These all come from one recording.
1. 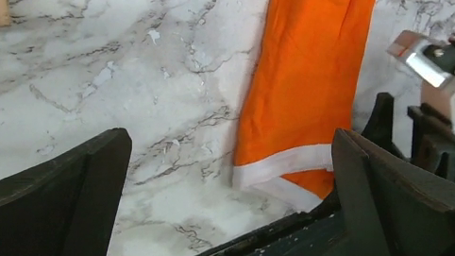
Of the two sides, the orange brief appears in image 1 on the right.
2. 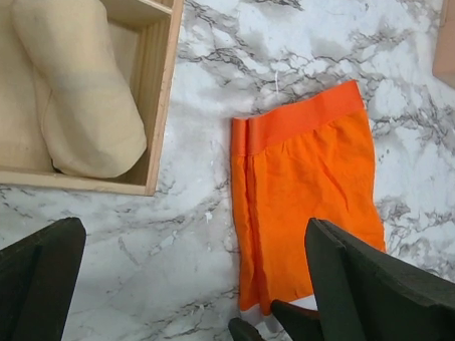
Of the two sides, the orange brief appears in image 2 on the right.
